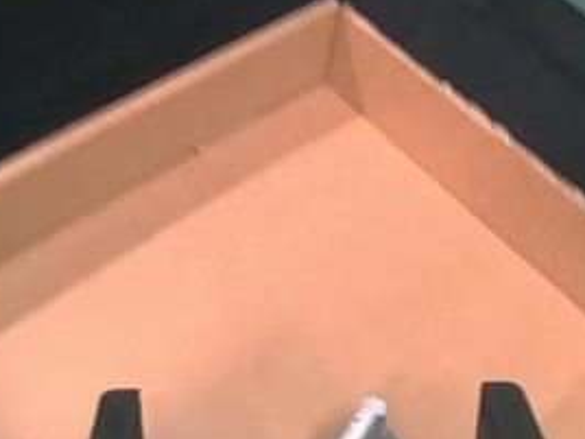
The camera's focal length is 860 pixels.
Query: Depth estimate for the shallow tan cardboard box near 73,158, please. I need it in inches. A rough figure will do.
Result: Around 11 inches.
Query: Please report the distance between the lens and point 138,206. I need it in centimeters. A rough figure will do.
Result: Close to 30 centimeters.
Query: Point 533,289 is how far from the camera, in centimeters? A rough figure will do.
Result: Somewhere near 31 centimeters.
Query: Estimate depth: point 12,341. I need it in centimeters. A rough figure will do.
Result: I'd estimate 27 centimeters.
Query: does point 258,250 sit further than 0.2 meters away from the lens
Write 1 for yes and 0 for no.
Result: 1
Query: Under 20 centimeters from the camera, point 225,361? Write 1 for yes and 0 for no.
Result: 0
